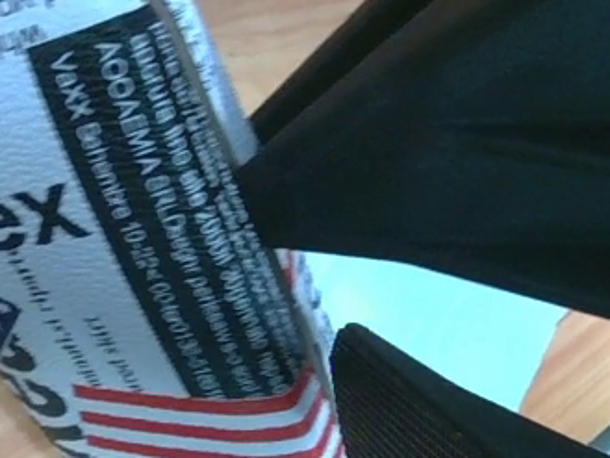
Question: What's the range from the camera to pixel (382,208)? No need to be exact.
Answer: Seen from the camera, pixel (382,208) lies at a depth of 5 inches.

Question: Tell me how far into the scene pixel (581,394) sits, measured from the camera. No need to be exact.
Answer: Seen from the camera, pixel (581,394) lies at a depth of 13 inches.

Question: Estimate the true distance between pixel (382,208) and pixel (258,436). No need to be exact.
Answer: The distance separating pixel (382,208) and pixel (258,436) is roughly 2 inches.

Question: Compute the norm of the vector from pixel (227,247) to pixel (592,282). No need to be exact.
Answer: A straight line from pixel (227,247) to pixel (592,282) would be 2 inches long.

Question: How long would a straight line from pixel (62,364) to pixel (473,414) be? No need to be exact.
Answer: The distance of pixel (62,364) from pixel (473,414) is about 3 inches.

